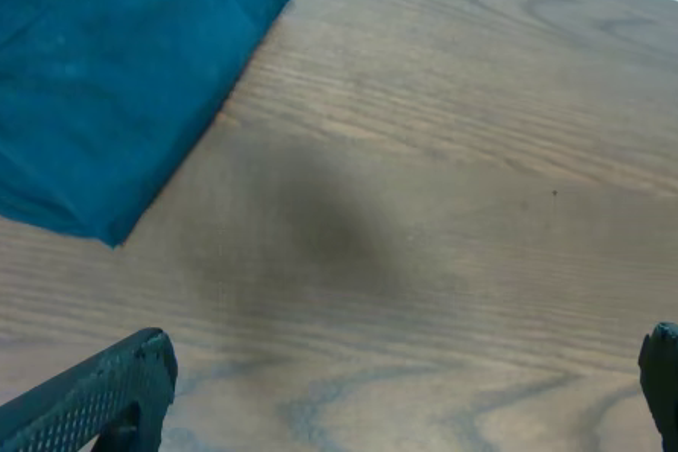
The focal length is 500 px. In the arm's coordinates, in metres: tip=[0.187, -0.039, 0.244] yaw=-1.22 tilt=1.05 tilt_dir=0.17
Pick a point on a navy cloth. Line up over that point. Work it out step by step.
Navy cloth: pixel (99, 8)
Where the gripper would land: (285, 446)
Gap right in the picture ≈ -0.190 m
Gap up in the picture ≈ 0.299 m
Picture right, in the arm's axes = (cos(yaw), sin(yaw)) = (cos(-1.22), sin(-1.22)) = (0.344, -0.939)
Picture up, in the arm's axes = (-sin(yaw), cos(yaw)) = (0.939, 0.344)
Move = gap right × picture right + gap up × picture up = -0.190 × (0.344, -0.939) + 0.299 × (0.939, 0.344) = (0.215, 0.281) m
Target = tip + move = (0.187, -0.039) + (0.215, 0.281) = (0.402, 0.242) m
Distance to move = √(0.215² + 0.281²) = 0.354 m
Lined up before the move (within 0.02 m)? 0.354 ≥ 0.02, so no
